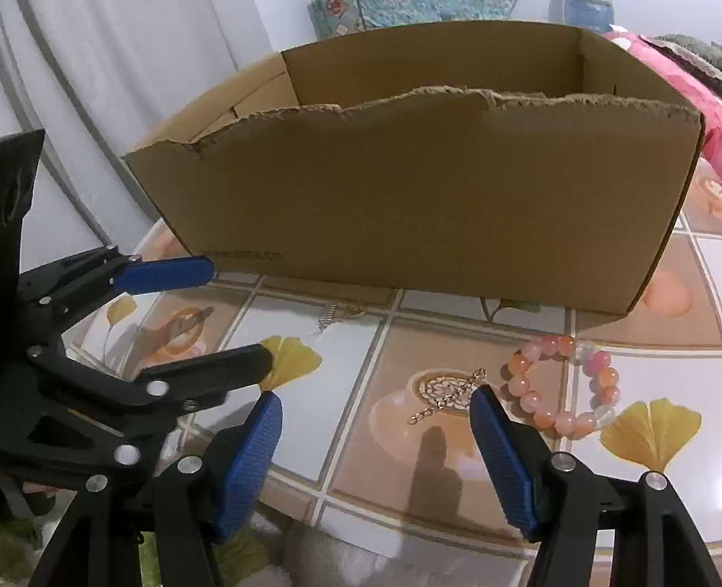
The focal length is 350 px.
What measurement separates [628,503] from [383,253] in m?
0.151

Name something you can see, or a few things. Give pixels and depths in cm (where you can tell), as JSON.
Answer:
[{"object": "tiled table", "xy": [355, 478], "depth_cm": 13.7}, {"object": "cardboard box", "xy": [434, 201], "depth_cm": 13.8}, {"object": "pink bead bracelet", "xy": [564, 385]}]

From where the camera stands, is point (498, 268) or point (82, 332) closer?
point (498, 268)

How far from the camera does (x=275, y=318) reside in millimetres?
207

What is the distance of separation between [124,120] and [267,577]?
4.951 feet

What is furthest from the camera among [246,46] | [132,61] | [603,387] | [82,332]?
[246,46]

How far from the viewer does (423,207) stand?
0.468 feet

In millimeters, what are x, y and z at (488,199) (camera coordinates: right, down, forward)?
(50, -38, 128)

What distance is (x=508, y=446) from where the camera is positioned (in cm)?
7.9

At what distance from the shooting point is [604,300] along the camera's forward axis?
14.5 cm

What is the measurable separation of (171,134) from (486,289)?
0.235 metres

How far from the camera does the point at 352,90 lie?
314mm

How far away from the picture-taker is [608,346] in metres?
0.140

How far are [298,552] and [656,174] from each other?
21.3 centimetres

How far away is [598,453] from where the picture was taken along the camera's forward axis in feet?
0.361

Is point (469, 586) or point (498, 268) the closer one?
point (469, 586)

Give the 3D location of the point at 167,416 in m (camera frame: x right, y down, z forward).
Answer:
(-0.064, 0.040, 0.097)

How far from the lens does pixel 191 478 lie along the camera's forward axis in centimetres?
6.6
